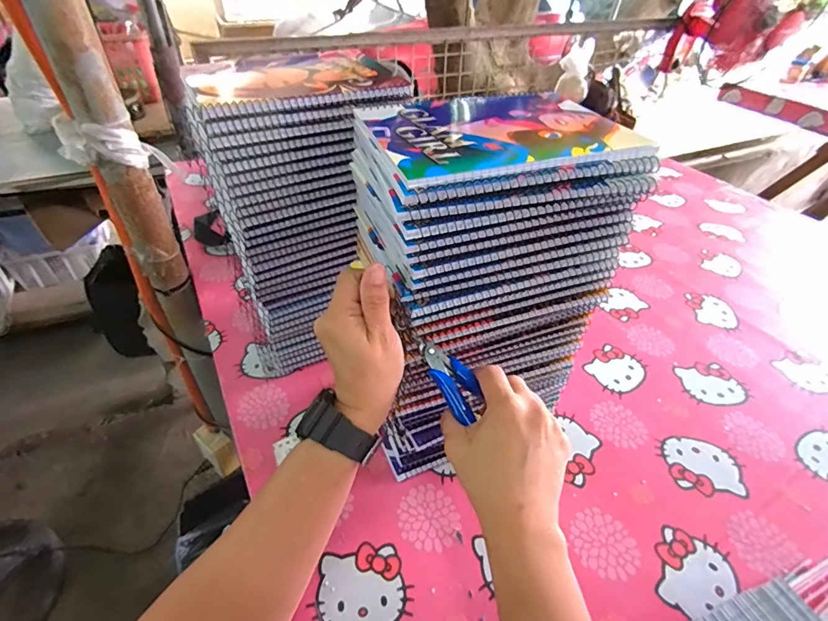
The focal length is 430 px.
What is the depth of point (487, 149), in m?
0.324
